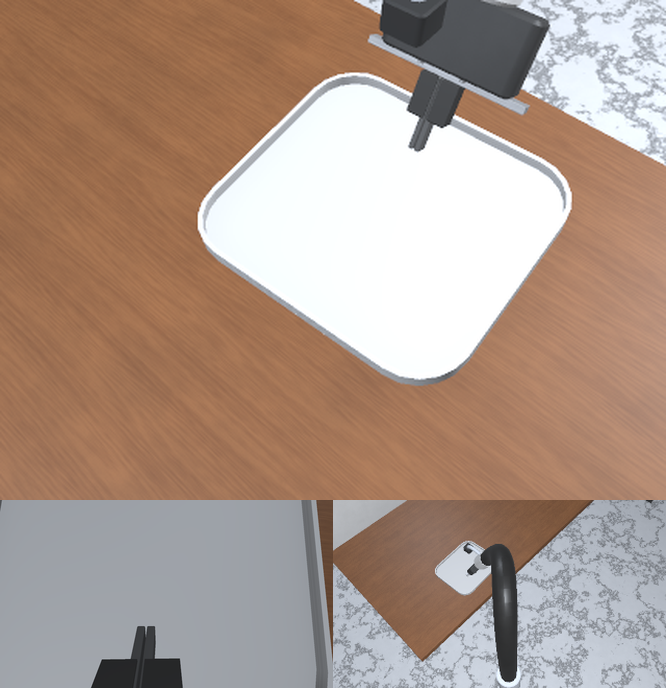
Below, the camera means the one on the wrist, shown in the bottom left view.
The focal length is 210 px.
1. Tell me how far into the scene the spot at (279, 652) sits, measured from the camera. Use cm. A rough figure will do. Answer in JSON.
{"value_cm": 15}
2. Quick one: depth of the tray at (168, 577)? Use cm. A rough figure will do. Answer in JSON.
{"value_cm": 15}
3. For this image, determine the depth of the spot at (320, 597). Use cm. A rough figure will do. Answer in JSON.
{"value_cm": 14}
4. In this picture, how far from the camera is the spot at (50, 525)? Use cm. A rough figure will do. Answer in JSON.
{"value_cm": 15}
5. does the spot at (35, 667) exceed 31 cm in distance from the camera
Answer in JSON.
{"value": false}
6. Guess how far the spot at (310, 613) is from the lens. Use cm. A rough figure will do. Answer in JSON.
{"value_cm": 15}
